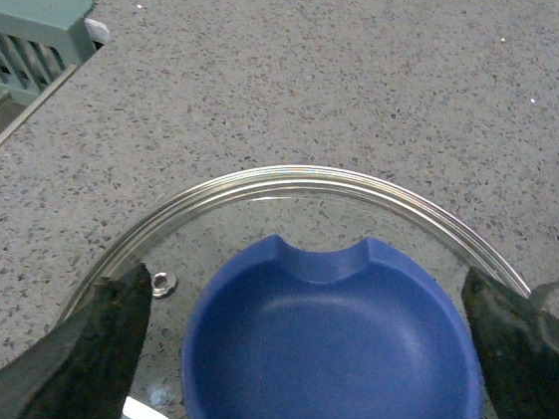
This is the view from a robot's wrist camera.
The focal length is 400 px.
In this image, the depth of the point at x=383, y=130 is roughly 7.6 in.
From the lens, the point at x=499, y=110 is about 8.1 in away.
Seen from the camera, of the point at x=531, y=288 and the point at x=362, y=352 the further one is the point at x=531, y=288.
The photo places the point at x=377, y=266 at a depth of 3.5 in.
The point at x=517, y=279 sits 5.5 in from the camera.
